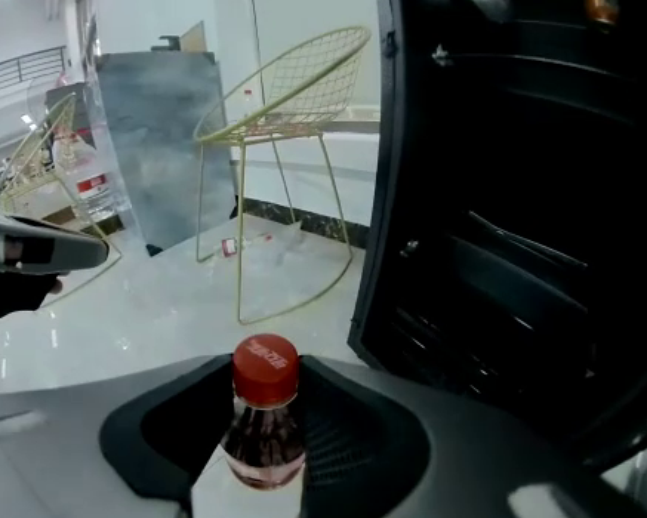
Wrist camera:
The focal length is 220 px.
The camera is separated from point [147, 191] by 25.2 inches.
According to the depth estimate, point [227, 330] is 19.7 inches from the camera.
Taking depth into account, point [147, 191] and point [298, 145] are 23.1 inches apart.
